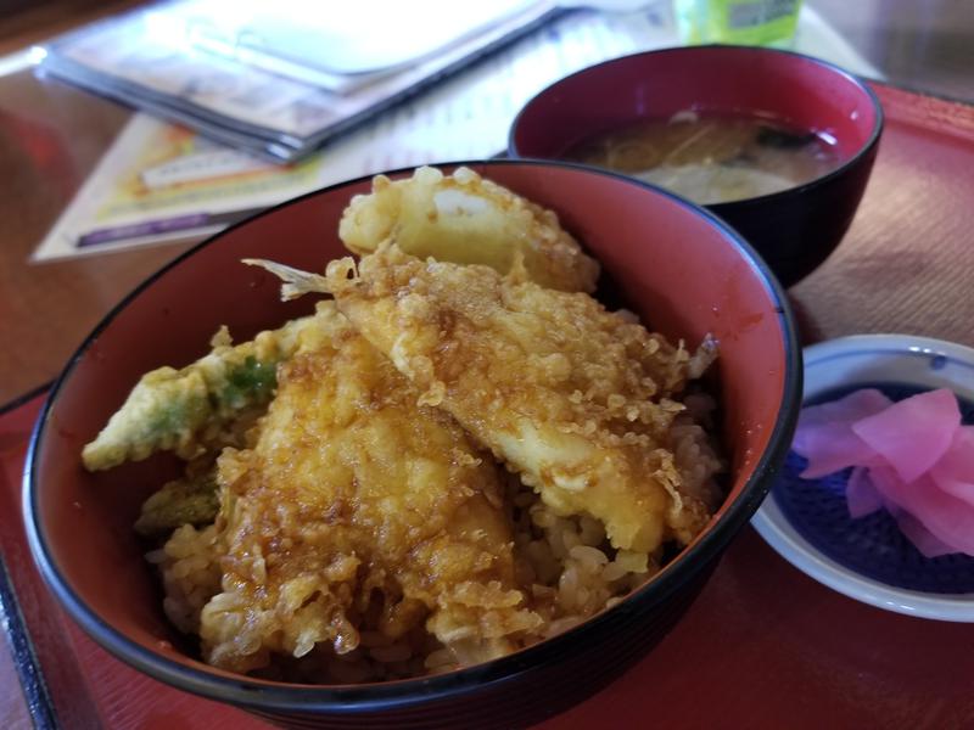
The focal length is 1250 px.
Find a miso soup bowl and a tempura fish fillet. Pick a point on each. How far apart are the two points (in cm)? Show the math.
Miso soup bowl: at (731, 94), depth ≈ 40.5 cm
Tempura fish fillet: at (535, 385), depth ≈ 25.8 cm
Gap across the image ≈ 11.5 cm
Depth gap = 40.5 - 25.8 = 14.7 cm
Total distance = sqrt(gap across the image^2 + depth gap^2) = sqrt(11.5^2 + 14.7^2) = 18.7 cm
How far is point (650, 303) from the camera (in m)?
0.307
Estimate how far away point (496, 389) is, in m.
0.258
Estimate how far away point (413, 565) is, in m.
0.251
